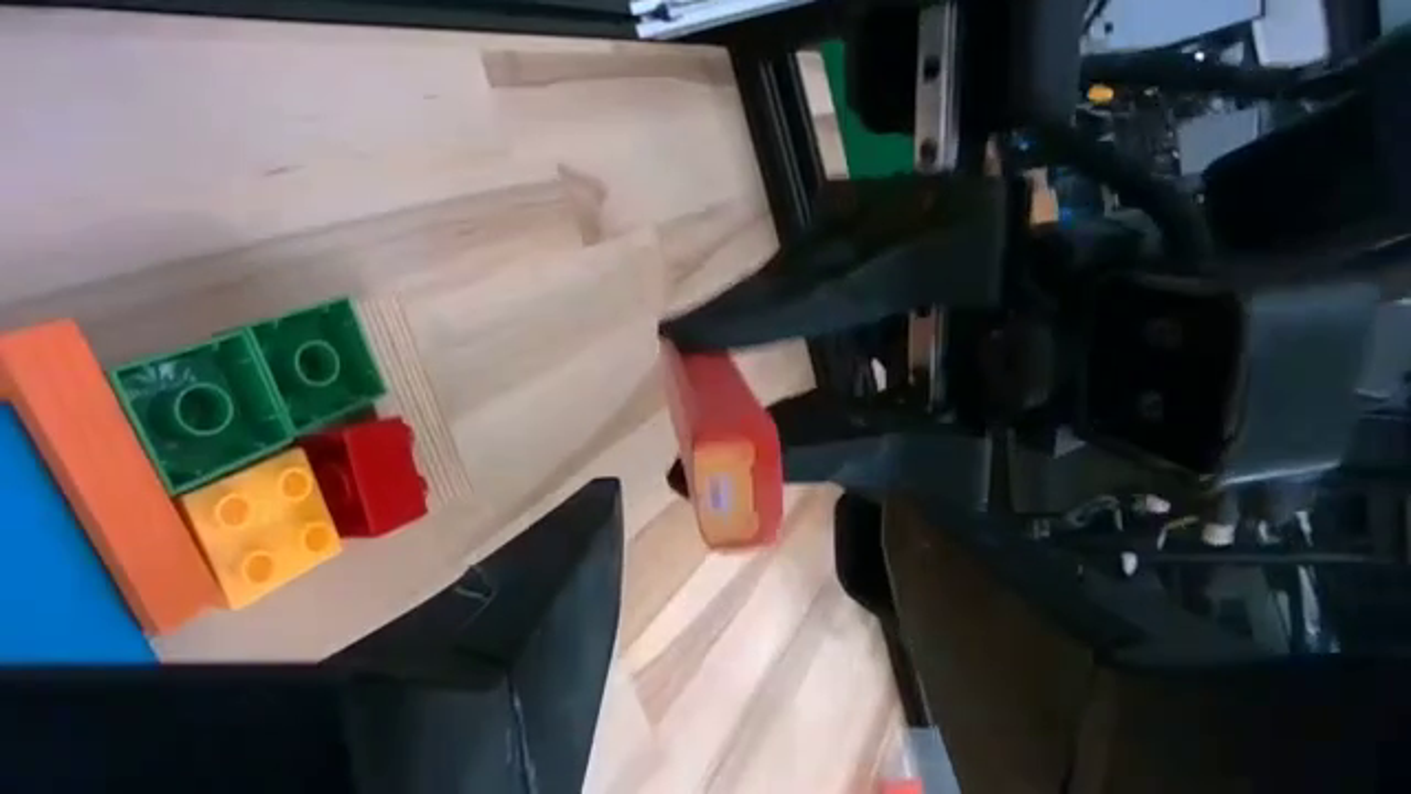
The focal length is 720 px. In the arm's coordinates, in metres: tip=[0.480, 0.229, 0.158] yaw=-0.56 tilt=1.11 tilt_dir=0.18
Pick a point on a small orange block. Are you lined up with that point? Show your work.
Small orange block: at (256, 514)
Spot straight below the gripper: (278, 547)
Offset right in the image ≈ -0.007 m
Offset up in the image ≈ 0.007 m
Image right, in the arm's axes = (cos(yaw), sin(yaw)) = (cos(-0.56), sin(-0.56)) = (0.847, -0.531)
Image up, in the arm's axes = (-sin(yaw), cos(yaw)) = (0.531, 0.847)
Move = offset right × image right + offset up × image up = -0.007 × (0.847, -0.531) + 0.007 × (0.531, 0.847) = (-0.002, 0.010) m
Goal = tip + move = (0.480, 0.229) + (-0.002, 0.010) = (0.478, 0.239) m
Distance to move = √((-0.002)² + 0.010²) = 0.010 m
Lined up (within 0.02 m)? 0.010 < 0.02, so yes
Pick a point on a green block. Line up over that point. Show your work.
Green block: at (199, 395)
Spot straight below the gripper: (278, 547)
Offset right in the image ≈ -0.025 m
Offset up in the image ≈ 0.035 m
Image right, in the arm's axes = (cos(yaw), sin(yaw)) = (cos(-0.56), sin(-0.56)) = (0.847, -0.531)
Image up, in the arm's axes = (-sin(yaw), cos(yaw)) = (0.531, 0.847)
Move = offset right × image right + offset up × image up = -0.025 × (0.847, -0.531) + 0.035 × (0.531, 0.847) = (-0.003, 0.043) m
Goal = tip + move = (0.480, 0.229) + (-0.003, 0.043) = (0.477, 0.272) m
Distance to move = √((-0.003)² + 0.043²) = 0.043 m
Lined up already (within 0.02 m)? 0.043 ≥ 0.02, so no
